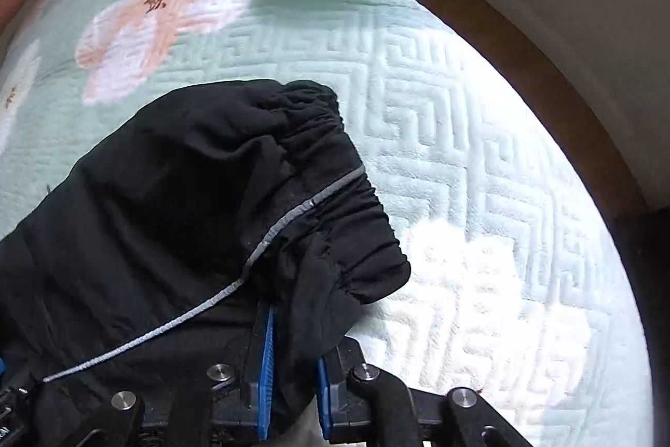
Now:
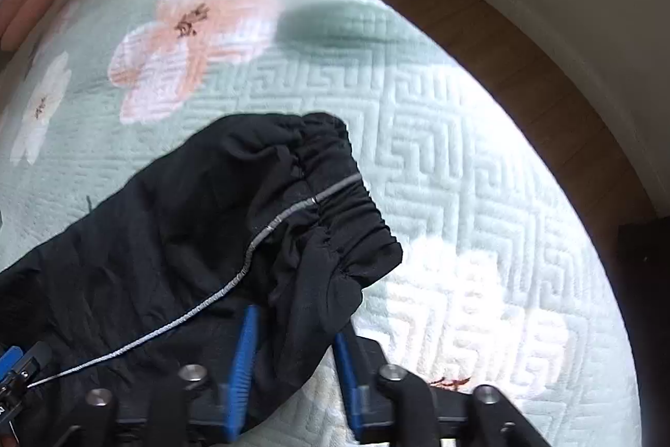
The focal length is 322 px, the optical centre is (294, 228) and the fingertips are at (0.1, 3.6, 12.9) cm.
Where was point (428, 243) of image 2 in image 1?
[432, 227]
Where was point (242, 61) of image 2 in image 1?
[212, 29]
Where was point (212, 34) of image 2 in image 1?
[182, 5]
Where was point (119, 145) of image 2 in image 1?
[80, 128]
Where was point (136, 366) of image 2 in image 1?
[105, 380]
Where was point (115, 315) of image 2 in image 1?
[78, 324]
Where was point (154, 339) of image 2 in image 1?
[127, 351]
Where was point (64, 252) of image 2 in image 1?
[20, 247]
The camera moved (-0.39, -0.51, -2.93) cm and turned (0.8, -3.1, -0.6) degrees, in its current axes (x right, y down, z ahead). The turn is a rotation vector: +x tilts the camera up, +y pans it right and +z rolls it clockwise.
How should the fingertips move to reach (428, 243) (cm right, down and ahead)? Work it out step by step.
Same point in image 1: (432, 227)
Lens distortion: small
With the camera's turn undone = (432, 227) rotated by (-0.8, 3.1, 0.6) degrees = (453, 233)
Disparity in x = 453 - 428 = 25 px
Pixels from centre = 453 - 294 = 159 px
Depth = (focal length × move right - pixels from centre × move ahead) / disparity = (322 × (-0.39) - 159 × (-2.93)) / 25 = (-125.58 - (-465.87)) / 25 = 340.29 / 25 = 13.6 cm
Right of the camera ≈ 6.1 cm
Down from the camera ≈ 0.7 cm
Offset = (right, down, depth) - fingertips = (6.1, 0.7, 13.6) - (0.1, 3.6, 12.9) = (6.0, -2.9, 0.7) cm
If I closed now, would that point be between the fingertips? no
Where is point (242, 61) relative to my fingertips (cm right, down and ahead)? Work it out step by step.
Same point in image 1: (212, 29)
Lens distortion: too large to triangulate
Depth ≈ 20.3 cm
Right of the camera ≈ -3.7 cm
Down from the camera ≈ -11.8 cm
Offset = (right, down, depth) - fingertips = (-3.7, -11.8, 20.3) - (0.1, 3.6, 12.9) = (-3.8, -15.4, 7.4) cm
If I closed now, would that point be between the fingertips? no
